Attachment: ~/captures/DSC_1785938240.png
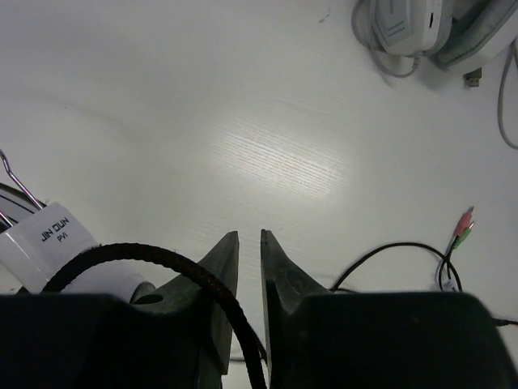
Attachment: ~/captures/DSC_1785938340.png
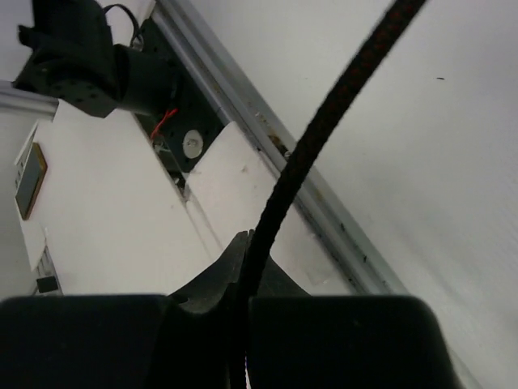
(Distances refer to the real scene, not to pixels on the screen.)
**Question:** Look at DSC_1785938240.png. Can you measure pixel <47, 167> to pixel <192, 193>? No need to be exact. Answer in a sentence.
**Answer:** It's about 149 millimetres.

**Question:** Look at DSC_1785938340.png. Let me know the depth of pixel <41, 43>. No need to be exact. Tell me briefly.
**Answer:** Estimated at 223 millimetres.

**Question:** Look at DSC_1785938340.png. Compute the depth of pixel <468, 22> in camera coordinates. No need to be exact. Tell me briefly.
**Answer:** 184 millimetres from the camera.

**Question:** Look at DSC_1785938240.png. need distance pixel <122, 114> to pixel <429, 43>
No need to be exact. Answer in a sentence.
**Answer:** The distance is about 348 millimetres.

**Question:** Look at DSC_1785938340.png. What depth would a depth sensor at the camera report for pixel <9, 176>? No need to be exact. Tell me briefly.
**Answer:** Estimated at 679 millimetres.

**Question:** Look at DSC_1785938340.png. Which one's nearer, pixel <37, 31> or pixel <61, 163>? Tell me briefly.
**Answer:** Pixel <37, 31>, I think.

